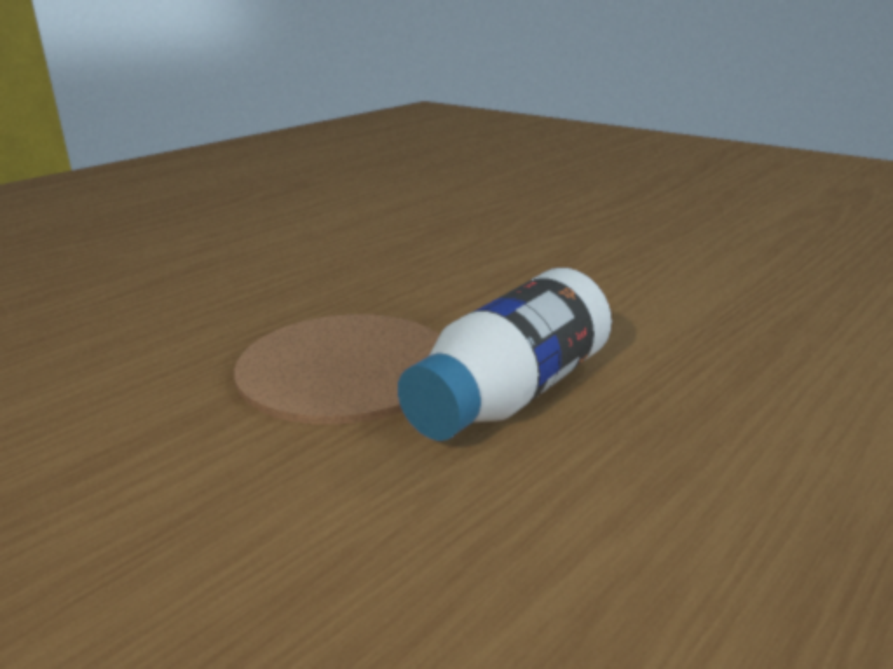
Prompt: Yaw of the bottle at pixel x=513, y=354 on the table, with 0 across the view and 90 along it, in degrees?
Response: 51 degrees.

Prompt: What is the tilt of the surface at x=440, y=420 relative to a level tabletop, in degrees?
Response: 90 degrees.

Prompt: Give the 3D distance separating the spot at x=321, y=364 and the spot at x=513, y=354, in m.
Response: 0.102 m.

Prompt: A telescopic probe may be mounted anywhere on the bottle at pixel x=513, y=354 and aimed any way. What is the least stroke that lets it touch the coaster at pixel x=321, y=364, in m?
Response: 0.010 m.

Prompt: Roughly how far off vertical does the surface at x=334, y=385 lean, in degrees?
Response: 90 degrees.

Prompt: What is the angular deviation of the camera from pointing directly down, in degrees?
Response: 64 degrees.

